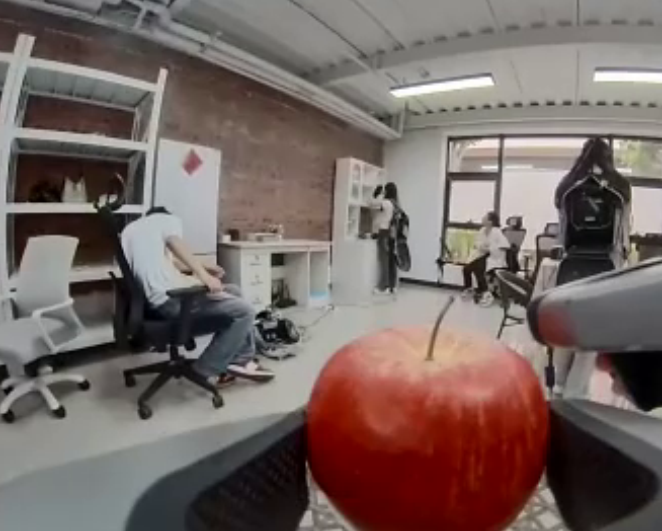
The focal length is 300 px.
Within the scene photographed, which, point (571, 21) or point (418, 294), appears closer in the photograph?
point (571, 21)

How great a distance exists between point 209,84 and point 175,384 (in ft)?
8.037

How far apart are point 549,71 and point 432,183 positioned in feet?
7.331

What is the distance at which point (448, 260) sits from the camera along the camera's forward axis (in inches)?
165.22

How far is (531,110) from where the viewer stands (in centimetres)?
312.2

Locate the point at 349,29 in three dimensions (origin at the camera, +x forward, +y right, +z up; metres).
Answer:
(2.320, 0.052, 2.058)

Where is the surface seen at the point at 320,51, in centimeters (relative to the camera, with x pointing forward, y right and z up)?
(275.9, -19.8, 212.2)

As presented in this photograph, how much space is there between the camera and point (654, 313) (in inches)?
2.63

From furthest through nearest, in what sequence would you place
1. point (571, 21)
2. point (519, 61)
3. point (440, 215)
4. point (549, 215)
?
point (440, 215) > point (549, 215) > point (519, 61) > point (571, 21)

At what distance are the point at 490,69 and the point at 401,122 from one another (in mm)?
1743

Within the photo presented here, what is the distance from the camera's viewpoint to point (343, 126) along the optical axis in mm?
3946

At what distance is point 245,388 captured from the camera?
1620 mm

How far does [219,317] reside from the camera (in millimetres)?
1564

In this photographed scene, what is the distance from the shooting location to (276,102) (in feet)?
10.295

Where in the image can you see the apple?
[428,438]

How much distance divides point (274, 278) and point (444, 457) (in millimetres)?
3178

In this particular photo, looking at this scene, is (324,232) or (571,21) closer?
(571,21)

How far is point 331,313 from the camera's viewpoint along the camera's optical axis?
2.987 meters
